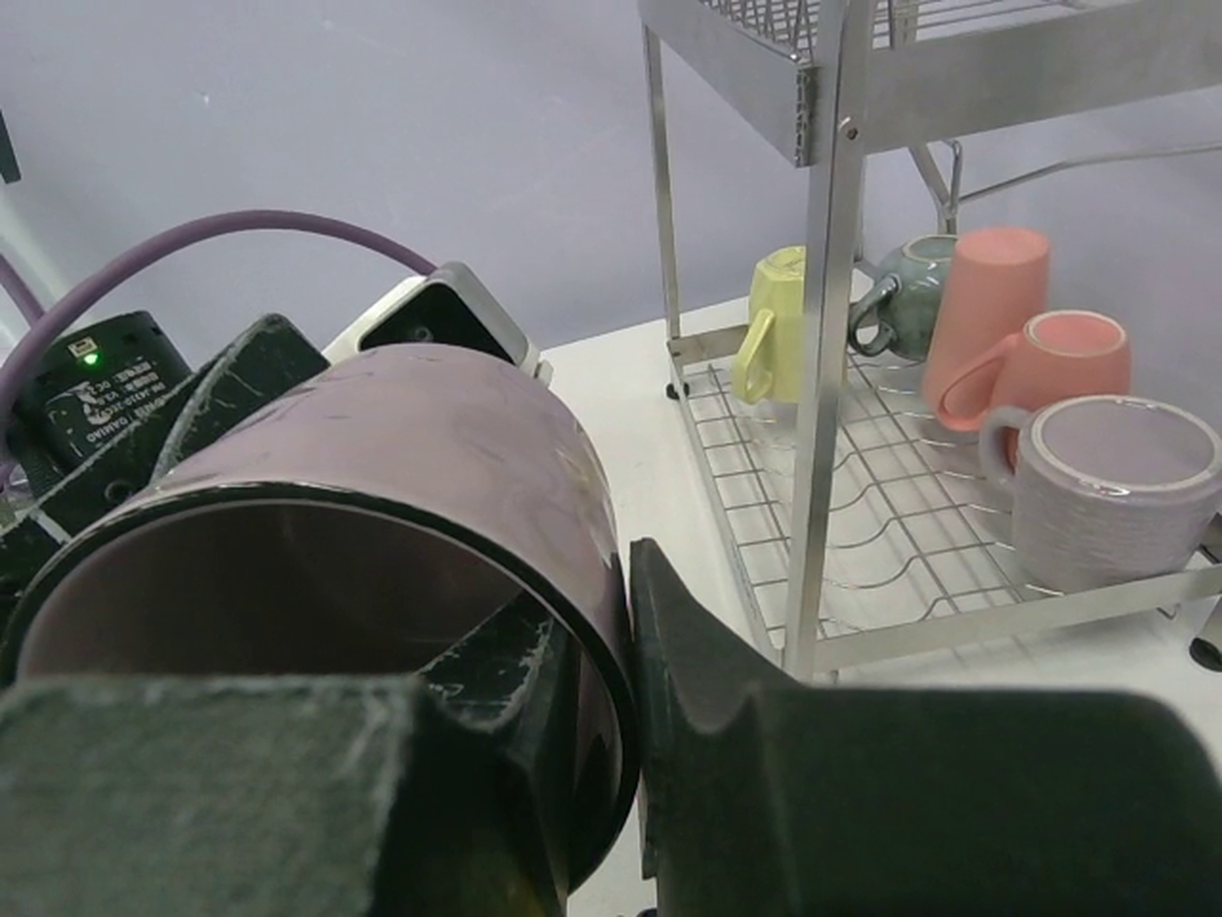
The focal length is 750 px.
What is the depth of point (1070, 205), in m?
0.598
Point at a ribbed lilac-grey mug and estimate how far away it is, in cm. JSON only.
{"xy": [1114, 486], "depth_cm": 38.6}
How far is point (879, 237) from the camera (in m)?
0.889
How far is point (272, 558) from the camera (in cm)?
15.0
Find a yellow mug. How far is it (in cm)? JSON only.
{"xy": [770, 354], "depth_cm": 60.3}
